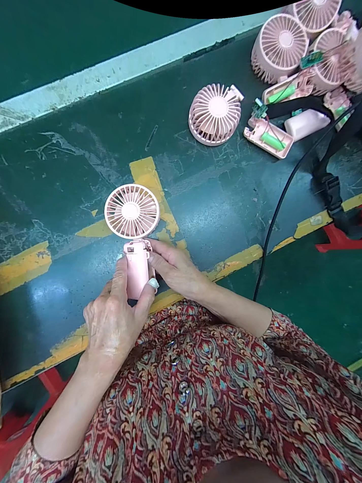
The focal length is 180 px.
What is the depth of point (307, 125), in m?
0.328
